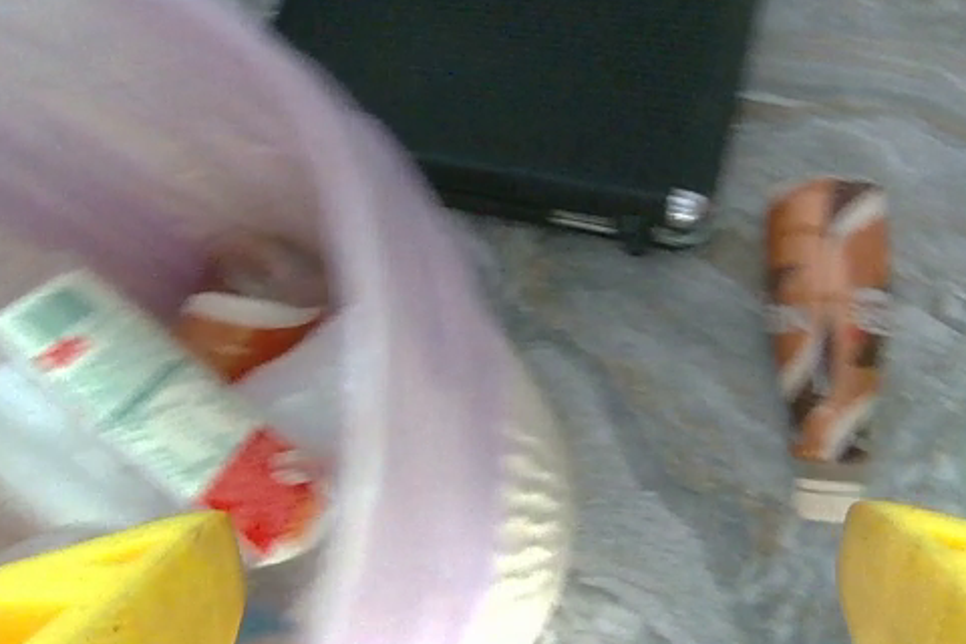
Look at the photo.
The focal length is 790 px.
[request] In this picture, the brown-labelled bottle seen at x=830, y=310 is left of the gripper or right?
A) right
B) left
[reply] A)
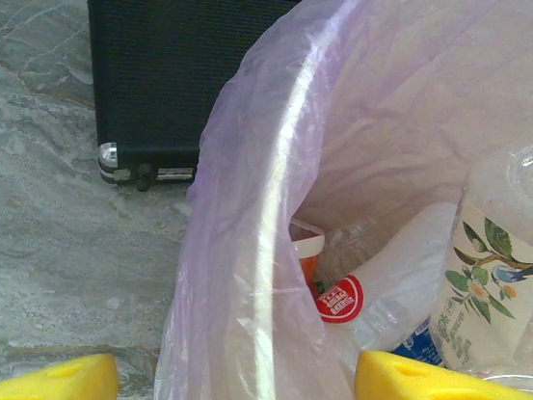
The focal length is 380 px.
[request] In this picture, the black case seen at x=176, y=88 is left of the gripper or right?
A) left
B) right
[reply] A)
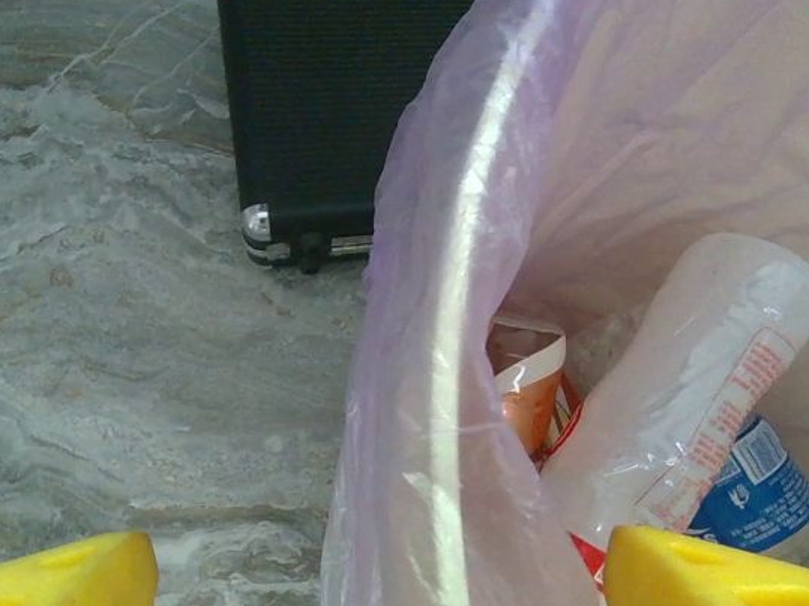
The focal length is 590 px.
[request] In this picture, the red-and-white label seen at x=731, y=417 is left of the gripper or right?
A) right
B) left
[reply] A)
